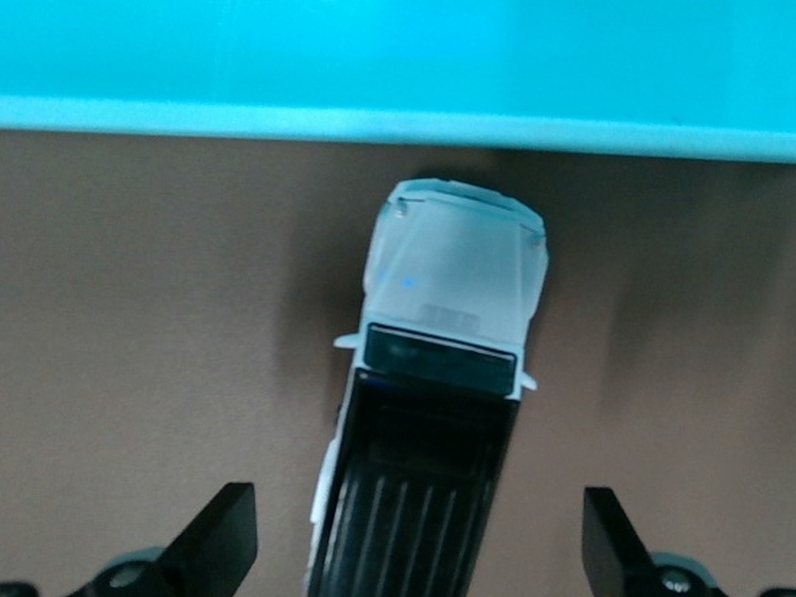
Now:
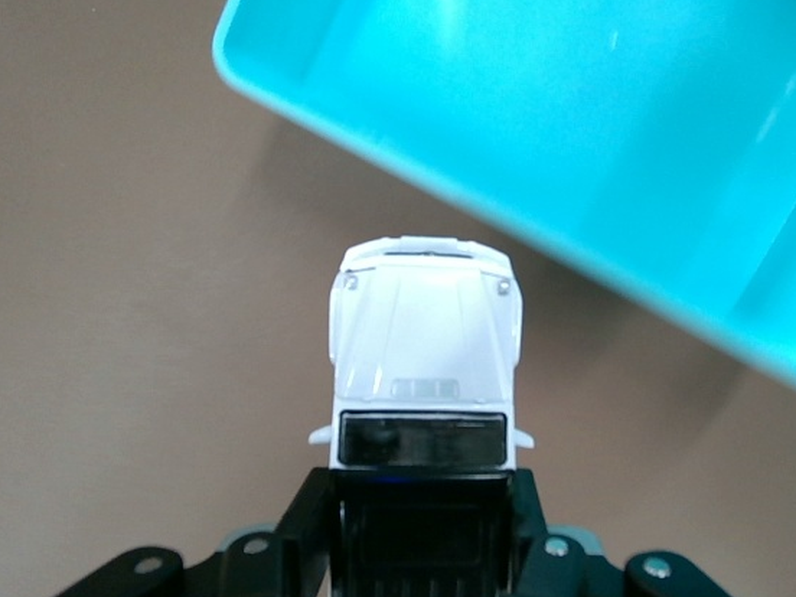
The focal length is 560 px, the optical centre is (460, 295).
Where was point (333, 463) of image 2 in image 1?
moved
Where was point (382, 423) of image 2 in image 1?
moved
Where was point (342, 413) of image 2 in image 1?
moved
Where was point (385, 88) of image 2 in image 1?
[74, 40]
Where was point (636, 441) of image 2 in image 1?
[775, 435]
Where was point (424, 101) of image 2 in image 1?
[149, 31]
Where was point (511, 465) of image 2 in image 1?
moved
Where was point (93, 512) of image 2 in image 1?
out of view
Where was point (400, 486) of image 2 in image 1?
moved
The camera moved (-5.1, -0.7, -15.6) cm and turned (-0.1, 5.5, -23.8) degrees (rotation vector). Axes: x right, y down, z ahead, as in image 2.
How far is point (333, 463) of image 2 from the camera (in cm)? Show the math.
Match in image 1: it moved, so can't triangulate
Depth ~ 13.7 cm
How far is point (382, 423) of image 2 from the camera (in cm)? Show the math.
Match in image 1: it moved, so can't triangulate
Depth ~ 13.9 cm
